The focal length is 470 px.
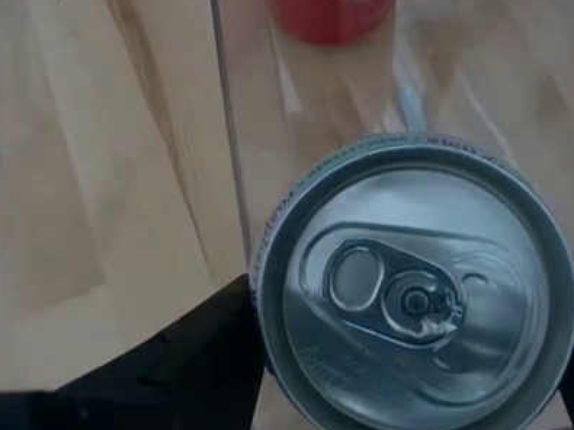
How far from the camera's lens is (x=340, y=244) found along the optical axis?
0.279ft

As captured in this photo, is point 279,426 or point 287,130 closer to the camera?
point 279,426

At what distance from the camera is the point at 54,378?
221mm

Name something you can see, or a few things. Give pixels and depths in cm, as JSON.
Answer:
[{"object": "held can", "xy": [417, 305], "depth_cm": 8.1}]

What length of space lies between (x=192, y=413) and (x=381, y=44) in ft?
0.660

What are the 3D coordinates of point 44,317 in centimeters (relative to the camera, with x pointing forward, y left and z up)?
(22.8, 10.8, -4.6)

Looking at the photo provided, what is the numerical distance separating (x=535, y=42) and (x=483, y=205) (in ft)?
0.570

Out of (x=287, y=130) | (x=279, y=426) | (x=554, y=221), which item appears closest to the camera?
(x=554, y=221)

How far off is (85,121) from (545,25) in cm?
22.9

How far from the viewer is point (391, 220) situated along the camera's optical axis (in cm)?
8.4

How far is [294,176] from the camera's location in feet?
0.718

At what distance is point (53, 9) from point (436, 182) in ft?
0.834

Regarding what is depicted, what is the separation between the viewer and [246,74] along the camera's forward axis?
0.768 ft

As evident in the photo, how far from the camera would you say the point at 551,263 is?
7.7cm

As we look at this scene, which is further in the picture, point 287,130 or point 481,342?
point 287,130

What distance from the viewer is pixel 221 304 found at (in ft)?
0.291

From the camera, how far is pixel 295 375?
85mm

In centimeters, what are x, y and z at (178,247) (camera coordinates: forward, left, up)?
(22.2, 4.9, -1.5)
